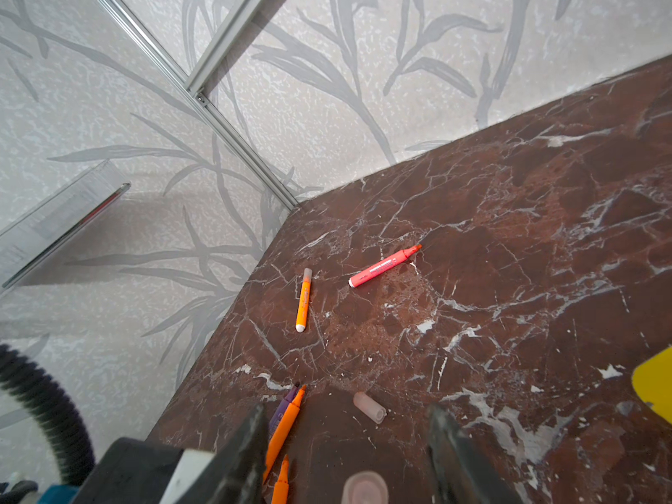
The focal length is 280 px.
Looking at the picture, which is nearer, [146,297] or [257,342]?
[257,342]

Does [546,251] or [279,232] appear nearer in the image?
[546,251]

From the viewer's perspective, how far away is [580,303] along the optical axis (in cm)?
24.0

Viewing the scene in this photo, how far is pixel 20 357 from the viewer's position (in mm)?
94

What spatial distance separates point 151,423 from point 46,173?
53.0 centimetres

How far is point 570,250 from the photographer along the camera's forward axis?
272mm

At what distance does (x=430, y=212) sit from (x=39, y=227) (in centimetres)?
63.4

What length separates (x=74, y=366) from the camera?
56.7 cm

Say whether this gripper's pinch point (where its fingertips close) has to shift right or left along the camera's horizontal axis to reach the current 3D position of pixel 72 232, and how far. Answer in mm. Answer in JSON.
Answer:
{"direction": "left", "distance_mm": 459}

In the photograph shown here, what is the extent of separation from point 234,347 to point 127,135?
1.706ft

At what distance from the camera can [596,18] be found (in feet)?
1.232

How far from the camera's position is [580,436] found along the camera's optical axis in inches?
7.51

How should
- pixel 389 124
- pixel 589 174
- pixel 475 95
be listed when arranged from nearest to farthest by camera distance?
pixel 589 174
pixel 475 95
pixel 389 124

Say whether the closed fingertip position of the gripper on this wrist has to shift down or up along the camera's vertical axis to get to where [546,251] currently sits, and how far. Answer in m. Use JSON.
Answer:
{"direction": "up", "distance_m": 0.052}

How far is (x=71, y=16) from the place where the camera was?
0.620 metres

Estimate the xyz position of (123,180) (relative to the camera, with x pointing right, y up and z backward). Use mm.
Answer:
(-407, 129, -558)

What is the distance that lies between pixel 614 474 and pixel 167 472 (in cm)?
25.1

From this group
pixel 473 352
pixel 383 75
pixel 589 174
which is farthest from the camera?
pixel 383 75

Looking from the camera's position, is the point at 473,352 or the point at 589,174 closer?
the point at 473,352

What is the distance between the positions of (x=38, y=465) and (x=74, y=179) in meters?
0.491

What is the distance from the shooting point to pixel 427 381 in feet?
0.929

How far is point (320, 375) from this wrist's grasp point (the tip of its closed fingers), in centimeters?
30.8

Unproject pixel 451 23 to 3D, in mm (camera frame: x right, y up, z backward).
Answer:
(184, 338, -447)

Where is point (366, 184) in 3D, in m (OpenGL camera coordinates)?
(0.072, 0.145, -0.656)

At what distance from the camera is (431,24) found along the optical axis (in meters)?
0.459

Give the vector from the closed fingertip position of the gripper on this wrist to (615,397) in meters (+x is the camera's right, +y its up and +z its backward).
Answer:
(0.194, -0.044, -0.098)

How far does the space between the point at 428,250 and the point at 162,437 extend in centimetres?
58.3
